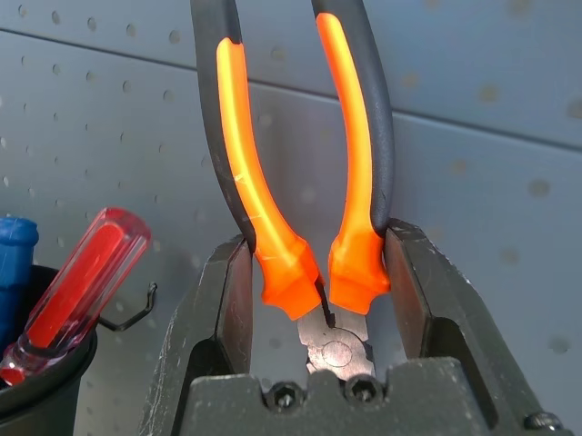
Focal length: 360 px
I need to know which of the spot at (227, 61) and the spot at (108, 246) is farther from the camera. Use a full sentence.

Comparing how far the spot at (227, 61) and the spot at (108, 246) are from the camera, the farther is the spot at (108, 246).

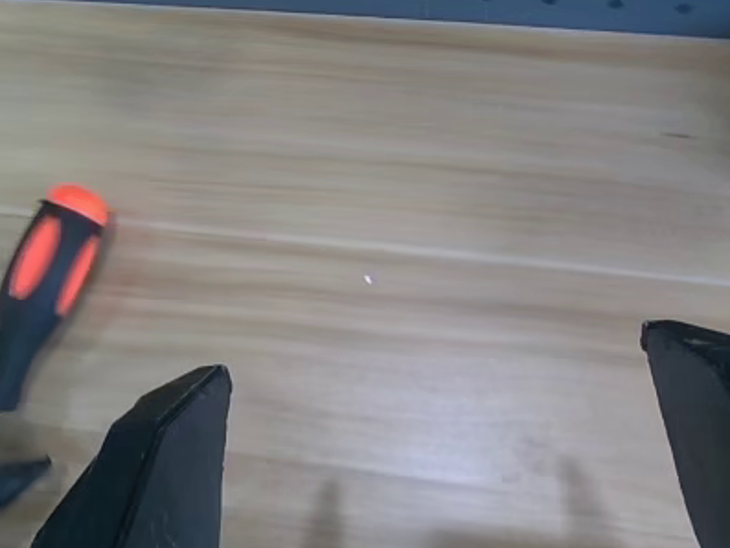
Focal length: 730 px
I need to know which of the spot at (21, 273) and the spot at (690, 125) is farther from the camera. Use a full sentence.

Comparing how far the spot at (21, 273) and the spot at (690, 125) are from the camera, the farther is the spot at (690, 125).

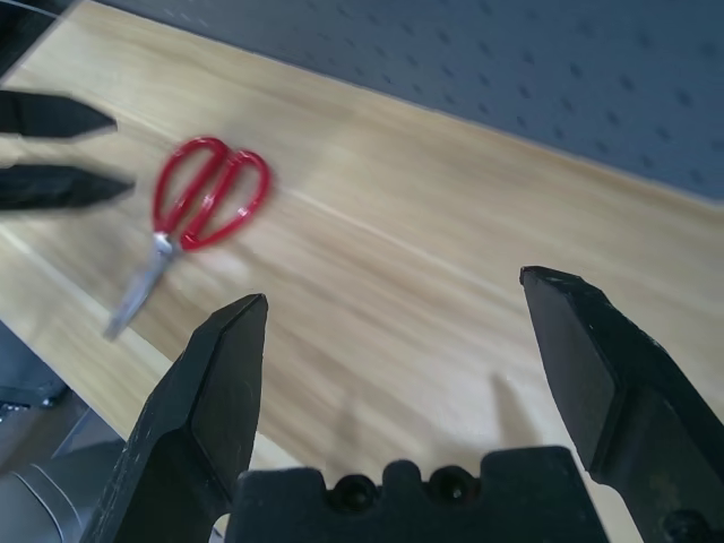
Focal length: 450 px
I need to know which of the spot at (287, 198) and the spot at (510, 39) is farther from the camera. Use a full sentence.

Comparing how far the spot at (287, 198) and the spot at (510, 39) are from the camera, the farther is the spot at (287, 198).

